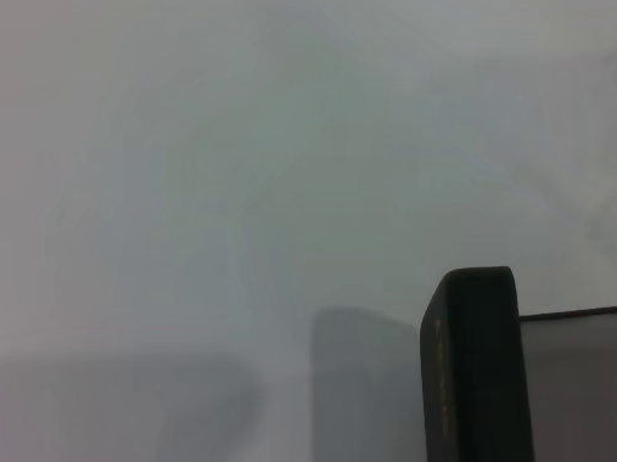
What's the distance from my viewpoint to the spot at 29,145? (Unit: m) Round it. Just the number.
0.30
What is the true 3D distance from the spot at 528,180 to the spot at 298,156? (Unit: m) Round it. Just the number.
0.09
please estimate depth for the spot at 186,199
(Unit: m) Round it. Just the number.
0.29
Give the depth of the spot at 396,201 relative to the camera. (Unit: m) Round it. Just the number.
0.29
